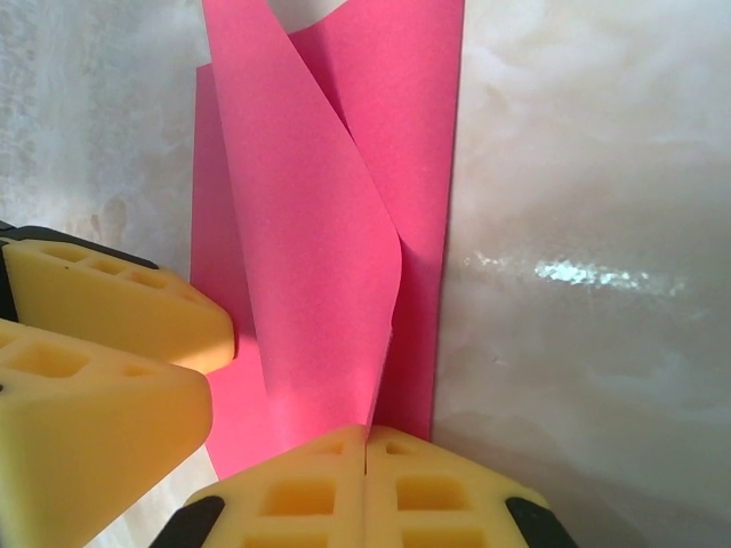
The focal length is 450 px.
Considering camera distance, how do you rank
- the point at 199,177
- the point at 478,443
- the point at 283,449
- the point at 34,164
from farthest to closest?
1. the point at 34,164
2. the point at 199,177
3. the point at 283,449
4. the point at 478,443

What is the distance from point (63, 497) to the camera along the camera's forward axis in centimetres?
7.2

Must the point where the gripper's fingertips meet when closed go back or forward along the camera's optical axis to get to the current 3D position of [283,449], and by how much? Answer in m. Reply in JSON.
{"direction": "forward", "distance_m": 0.021}

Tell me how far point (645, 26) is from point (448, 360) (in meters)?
0.061

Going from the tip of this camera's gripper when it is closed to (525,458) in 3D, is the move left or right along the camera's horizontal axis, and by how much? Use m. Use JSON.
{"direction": "right", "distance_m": 0.027}

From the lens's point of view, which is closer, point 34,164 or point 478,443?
point 478,443

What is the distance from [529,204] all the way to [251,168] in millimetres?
73

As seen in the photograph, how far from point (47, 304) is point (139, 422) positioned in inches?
1.98

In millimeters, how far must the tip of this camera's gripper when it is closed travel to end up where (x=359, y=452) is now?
17

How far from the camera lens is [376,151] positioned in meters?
0.093

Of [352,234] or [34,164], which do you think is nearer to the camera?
[352,234]

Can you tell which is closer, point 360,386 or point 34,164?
point 360,386

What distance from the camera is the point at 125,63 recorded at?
175mm

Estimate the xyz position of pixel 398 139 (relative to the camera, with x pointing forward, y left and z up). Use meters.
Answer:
(0.089, -0.006, 0.028)

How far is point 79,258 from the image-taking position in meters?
0.125

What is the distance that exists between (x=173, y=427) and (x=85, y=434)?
0.018 meters

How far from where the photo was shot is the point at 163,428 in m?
0.088

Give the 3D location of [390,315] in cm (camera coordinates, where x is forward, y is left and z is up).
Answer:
(9.2, -0.5, -0.7)

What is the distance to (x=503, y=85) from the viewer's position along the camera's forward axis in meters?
0.077

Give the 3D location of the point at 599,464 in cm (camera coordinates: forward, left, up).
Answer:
(6.9, -3.6, -2.9)

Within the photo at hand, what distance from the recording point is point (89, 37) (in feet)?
0.649

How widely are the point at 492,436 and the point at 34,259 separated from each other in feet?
0.380

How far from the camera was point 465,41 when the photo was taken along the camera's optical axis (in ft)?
0.267

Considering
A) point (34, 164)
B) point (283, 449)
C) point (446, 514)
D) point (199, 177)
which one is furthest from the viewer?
point (34, 164)

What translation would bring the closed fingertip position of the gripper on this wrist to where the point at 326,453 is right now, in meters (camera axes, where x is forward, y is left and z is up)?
(-0.016, 0.008, 0.005)

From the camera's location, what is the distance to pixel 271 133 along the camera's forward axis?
0.111m
